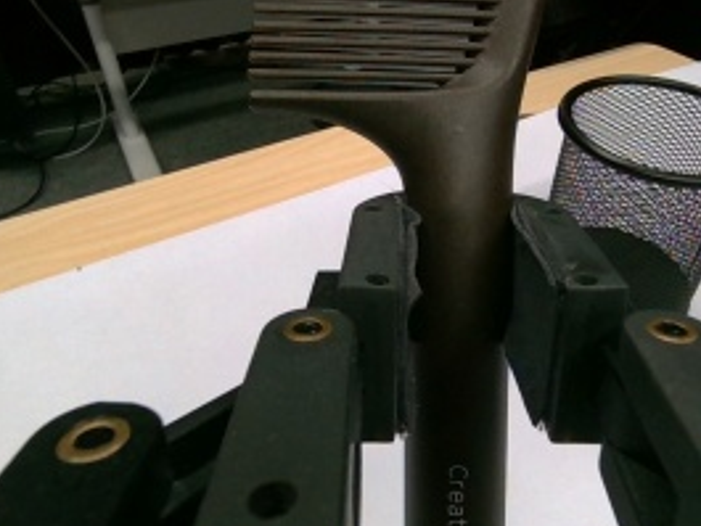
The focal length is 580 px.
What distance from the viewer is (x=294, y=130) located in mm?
1719

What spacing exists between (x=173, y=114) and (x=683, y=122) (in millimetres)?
1733

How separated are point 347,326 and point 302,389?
1.3cm

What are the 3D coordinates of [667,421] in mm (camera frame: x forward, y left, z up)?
(58, -34, -17)

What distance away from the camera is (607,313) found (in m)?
0.07

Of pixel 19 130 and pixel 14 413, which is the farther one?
pixel 19 130

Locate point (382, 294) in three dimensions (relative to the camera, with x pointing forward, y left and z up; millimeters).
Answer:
(77, -4, -4)

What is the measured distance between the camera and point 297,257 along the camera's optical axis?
0.33 m

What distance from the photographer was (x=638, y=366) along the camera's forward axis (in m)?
0.07

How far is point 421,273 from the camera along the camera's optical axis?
98mm

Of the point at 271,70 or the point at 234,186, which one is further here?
the point at 234,186

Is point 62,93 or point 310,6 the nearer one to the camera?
point 310,6

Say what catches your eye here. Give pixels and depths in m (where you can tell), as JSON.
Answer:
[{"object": "dark brown comb", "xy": [456, 191], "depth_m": 0.095}, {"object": "black mesh cup", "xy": [657, 186]}]

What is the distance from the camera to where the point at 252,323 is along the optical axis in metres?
0.29

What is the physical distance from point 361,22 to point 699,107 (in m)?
0.23

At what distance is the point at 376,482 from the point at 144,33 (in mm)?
1563

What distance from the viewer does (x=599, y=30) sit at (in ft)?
2.56

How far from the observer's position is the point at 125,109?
1.57 m
